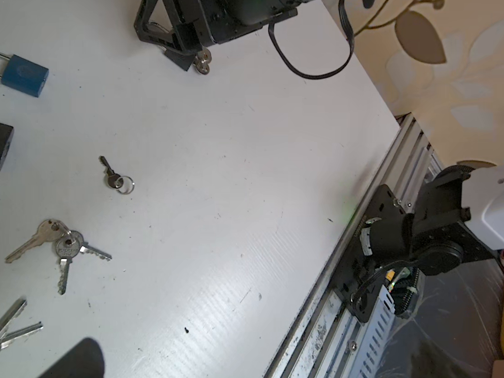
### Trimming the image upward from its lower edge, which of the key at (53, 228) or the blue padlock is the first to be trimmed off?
the key

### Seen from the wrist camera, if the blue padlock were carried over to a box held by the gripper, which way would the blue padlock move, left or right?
right

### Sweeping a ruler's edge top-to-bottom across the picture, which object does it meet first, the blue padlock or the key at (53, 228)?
the blue padlock

